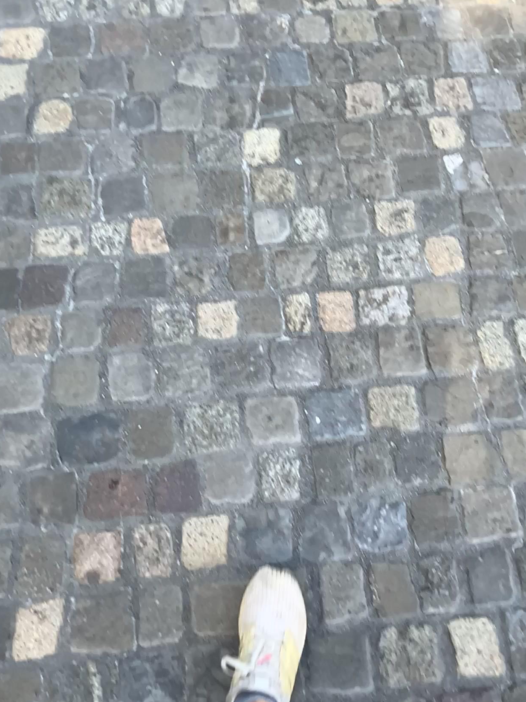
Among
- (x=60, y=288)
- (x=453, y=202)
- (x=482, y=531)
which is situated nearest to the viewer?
(x=482, y=531)

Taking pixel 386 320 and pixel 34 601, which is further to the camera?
pixel 386 320

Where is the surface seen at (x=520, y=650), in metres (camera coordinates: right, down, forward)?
(0.44, 0.51, 1.15)

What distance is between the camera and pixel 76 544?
3.89 ft

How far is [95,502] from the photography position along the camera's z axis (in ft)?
3.98

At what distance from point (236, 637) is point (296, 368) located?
1.62 ft

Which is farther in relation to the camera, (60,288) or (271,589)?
(60,288)

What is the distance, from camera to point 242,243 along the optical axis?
1.41 meters

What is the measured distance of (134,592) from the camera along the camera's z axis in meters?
1.16

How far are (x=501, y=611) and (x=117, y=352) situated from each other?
84cm

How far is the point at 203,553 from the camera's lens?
3.90ft

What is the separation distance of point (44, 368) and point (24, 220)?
1.08 ft

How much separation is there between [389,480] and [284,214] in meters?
0.59

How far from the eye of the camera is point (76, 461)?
4.07 feet

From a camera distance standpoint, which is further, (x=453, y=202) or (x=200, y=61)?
(x=200, y=61)

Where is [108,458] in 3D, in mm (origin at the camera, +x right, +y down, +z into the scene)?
(-282, 195, 1244)

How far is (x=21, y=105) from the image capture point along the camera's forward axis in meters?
1.50

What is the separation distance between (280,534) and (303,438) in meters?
0.18

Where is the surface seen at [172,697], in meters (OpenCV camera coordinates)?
(-0.15, 0.56, 1.11)

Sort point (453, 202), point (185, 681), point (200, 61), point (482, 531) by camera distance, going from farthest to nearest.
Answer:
point (200, 61)
point (453, 202)
point (482, 531)
point (185, 681)

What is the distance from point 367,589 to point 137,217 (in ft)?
2.81

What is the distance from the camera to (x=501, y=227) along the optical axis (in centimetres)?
145

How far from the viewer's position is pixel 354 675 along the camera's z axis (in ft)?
3.71
